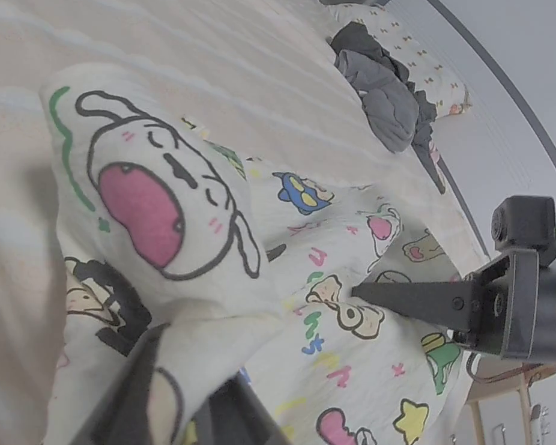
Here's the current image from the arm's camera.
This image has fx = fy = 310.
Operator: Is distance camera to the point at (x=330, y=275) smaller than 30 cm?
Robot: yes
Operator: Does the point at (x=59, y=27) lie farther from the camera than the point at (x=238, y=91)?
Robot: no
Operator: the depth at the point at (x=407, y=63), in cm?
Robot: 121.3
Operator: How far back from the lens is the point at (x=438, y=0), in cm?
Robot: 127.3
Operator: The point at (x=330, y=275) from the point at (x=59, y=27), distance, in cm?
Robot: 24.1
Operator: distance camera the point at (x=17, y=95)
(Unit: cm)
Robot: 11.9
